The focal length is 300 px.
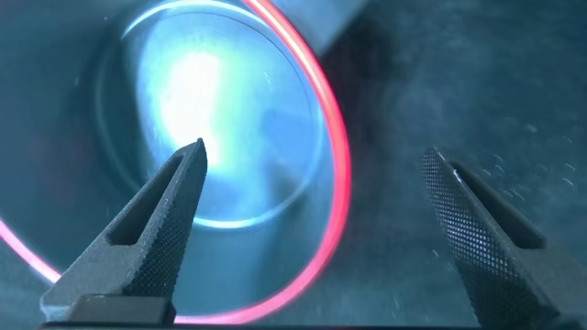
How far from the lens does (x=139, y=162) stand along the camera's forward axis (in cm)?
17.7

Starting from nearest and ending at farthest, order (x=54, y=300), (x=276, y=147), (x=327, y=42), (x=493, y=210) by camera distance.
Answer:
(x=54, y=300), (x=493, y=210), (x=327, y=42), (x=276, y=147)

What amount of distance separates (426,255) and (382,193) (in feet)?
0.162

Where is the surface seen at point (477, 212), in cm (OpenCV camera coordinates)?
(5.5, 1.3, 8.8)

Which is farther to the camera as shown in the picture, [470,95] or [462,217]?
[470,95]

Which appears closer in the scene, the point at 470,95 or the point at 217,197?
the point at 470,95

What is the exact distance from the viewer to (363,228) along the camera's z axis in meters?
0.175

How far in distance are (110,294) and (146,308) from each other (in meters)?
0.010

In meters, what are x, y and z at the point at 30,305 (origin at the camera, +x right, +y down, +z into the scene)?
(-0.216, 0.114, 0.245)

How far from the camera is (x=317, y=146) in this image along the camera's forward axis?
0.155 m

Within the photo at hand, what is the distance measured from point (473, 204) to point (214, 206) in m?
0.139

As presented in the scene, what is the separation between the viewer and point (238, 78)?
5.94 inches

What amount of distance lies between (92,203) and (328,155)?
5.24 inches

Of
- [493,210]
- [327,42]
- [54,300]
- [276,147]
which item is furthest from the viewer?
[276,147]

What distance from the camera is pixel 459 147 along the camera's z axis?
15.1 cm

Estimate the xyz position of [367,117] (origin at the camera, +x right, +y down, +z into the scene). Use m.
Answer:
(0.039, -0.026, 0.151)

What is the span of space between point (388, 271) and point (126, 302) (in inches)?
6.17

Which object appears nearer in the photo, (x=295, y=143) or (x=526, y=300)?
(x=526, y=300)

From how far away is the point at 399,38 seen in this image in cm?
13.6

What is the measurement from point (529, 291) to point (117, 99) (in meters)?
0.190

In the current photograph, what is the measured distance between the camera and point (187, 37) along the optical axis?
14.6cm

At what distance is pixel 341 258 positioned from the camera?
0.185 m

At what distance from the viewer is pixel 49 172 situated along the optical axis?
0.493ft
